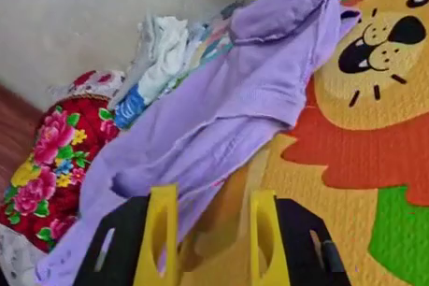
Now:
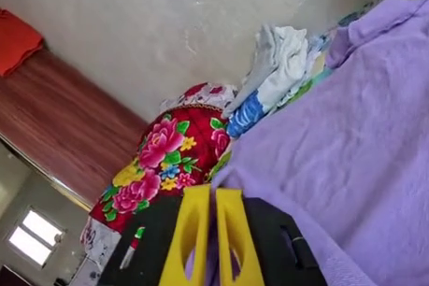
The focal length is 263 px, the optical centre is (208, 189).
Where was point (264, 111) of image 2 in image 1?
[146, 104]
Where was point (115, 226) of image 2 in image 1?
[20, 229]
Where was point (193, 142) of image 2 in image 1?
[84, 135]
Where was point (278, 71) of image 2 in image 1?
[156, 66]
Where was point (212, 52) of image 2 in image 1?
[99, 40]
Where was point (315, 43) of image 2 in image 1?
[197, 32]
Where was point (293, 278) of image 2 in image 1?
on the gripper
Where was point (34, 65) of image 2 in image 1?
out of view
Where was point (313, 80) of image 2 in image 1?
[191, 73]
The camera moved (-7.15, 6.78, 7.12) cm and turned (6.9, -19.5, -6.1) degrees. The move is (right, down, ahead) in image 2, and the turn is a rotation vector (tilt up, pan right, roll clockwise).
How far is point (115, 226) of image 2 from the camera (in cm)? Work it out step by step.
Match in image 1: (20, 229)
Lens distortion: too large to triangulate
Depth ≈ 107.9 cm
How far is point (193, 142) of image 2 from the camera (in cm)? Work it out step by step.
Match in image 1: (84, 135)
Lens distortion: too large to triangulate
Depth ≈ 115.6 cm
